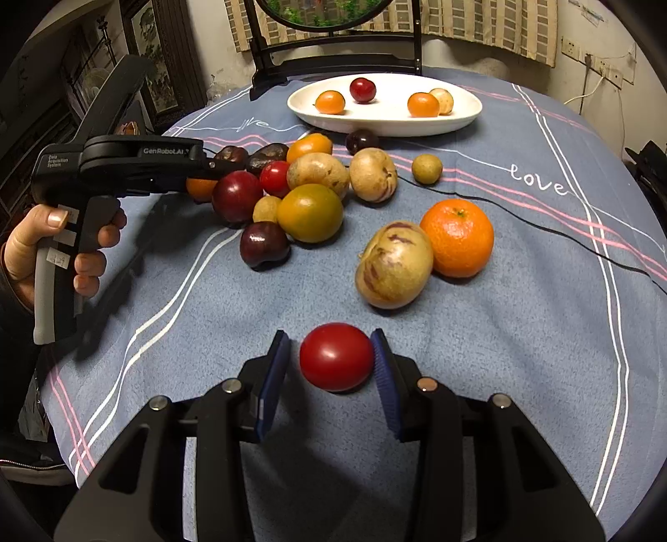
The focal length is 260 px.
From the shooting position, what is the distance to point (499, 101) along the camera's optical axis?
0.959ft

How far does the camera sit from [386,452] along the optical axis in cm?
9.2

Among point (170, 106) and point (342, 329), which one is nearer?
point (342, 329)

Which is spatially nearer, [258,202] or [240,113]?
[258,202]

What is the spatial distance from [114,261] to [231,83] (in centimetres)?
153.3

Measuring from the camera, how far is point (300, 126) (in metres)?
0.282

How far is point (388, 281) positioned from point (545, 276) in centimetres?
11.9

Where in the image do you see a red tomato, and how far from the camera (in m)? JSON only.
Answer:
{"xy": [336, 357], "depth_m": 0.100}

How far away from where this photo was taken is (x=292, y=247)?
173 mm

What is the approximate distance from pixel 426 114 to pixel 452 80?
0.954ft

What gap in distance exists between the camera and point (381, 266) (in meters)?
0.111

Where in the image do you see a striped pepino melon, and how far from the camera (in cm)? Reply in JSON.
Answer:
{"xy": [394, 265], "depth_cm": 10.9}

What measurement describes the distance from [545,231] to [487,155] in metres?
0.111

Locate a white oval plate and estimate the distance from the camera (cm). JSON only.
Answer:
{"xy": [467, 115], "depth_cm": 20.1}

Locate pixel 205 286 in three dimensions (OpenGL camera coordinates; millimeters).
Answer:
(-86, -9, -161)

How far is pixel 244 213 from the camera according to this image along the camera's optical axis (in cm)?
18.2

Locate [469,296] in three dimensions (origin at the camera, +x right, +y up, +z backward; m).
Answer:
(0.080, -0.014, -0.131)

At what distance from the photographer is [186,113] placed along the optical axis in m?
1.185

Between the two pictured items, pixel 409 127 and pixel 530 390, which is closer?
pixel 530 390

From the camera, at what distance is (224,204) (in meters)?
0.174
